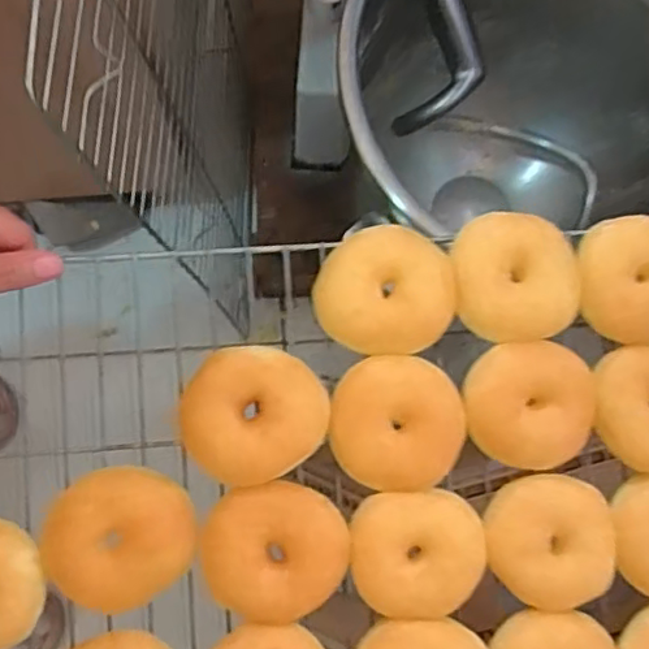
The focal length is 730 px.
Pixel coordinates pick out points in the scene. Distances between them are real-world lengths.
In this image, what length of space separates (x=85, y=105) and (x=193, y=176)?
222 millimetres

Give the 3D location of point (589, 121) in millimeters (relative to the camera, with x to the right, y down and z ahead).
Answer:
(282, -215, 792)

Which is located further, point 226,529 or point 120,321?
point 120,321

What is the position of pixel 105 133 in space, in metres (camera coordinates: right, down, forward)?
(-0.121, -0.105, 0.403)

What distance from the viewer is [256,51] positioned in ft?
2.91

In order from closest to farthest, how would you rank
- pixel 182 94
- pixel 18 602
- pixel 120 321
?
pixel 18 602 < pixel 182 94 < pixel 120 321

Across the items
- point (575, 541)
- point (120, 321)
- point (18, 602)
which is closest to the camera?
point (18, 602)

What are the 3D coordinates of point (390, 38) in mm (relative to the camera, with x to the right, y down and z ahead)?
(61, -266, 693)

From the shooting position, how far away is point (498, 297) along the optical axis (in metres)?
0.39

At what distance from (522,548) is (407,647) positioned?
0.08 metres

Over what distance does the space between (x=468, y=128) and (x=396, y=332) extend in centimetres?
46.1

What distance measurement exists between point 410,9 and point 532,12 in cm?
12.5

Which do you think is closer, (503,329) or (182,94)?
(503,329)

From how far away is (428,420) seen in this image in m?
0.37

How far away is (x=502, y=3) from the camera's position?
0.70m

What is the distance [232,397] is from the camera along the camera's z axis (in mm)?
358

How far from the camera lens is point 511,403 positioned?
1.224ft

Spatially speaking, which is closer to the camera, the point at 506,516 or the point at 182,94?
the point at 506,516

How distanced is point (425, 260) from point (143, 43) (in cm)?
24.6

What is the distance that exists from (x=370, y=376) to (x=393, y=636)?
0.13 metres

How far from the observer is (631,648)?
0.37 metres

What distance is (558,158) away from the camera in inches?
30.84

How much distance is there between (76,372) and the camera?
897 mm
